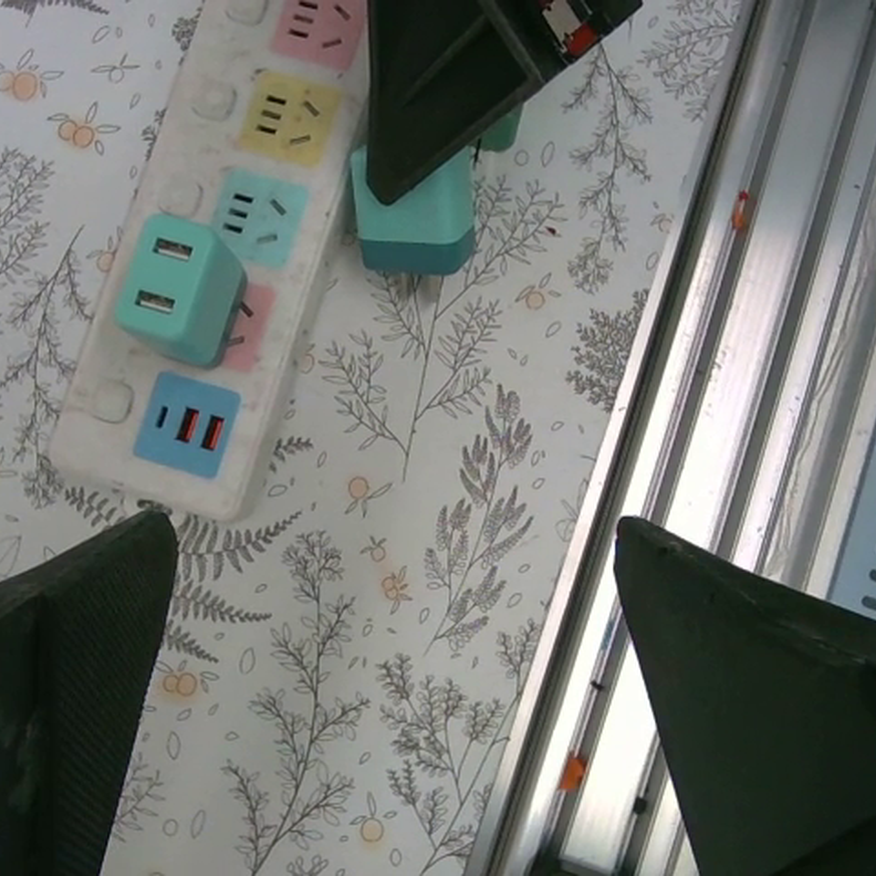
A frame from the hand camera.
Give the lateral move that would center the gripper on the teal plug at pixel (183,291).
Left by 6.7cm.
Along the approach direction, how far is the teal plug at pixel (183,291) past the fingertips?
Around 9.9cm.
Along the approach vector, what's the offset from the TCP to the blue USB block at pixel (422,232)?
Around 14.6cm.
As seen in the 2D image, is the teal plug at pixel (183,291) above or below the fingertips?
Above.
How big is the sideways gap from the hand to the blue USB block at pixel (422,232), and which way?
Right by 1.1cm.
